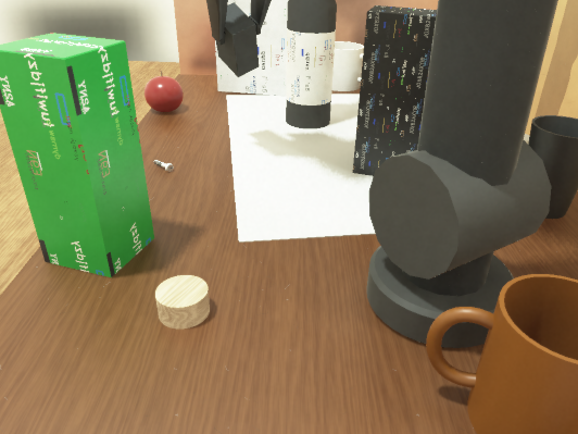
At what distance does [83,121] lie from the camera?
1.277 ft

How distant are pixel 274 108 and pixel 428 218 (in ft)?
1.983

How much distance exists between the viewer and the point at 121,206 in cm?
45.5

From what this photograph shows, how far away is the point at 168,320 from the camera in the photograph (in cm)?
40.0

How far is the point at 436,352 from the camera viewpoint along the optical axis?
323 mm

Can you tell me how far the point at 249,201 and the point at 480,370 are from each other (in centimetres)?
34.7

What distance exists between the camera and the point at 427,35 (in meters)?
0.554

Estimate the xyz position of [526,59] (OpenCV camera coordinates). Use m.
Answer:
(0.148, -0.098, 0.300)

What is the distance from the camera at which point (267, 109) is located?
894mm

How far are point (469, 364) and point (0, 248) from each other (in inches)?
87.72

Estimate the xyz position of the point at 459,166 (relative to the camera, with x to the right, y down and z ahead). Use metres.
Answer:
(0.119, -0.035, 0.336)

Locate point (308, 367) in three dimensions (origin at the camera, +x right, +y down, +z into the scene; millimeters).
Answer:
(14, 114, 369)

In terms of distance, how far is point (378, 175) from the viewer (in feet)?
1.252

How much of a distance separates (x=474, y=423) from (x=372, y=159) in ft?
1.281

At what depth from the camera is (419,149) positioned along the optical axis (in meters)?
0.362

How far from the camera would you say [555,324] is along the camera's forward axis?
0.328m

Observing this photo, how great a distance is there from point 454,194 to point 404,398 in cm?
14.9
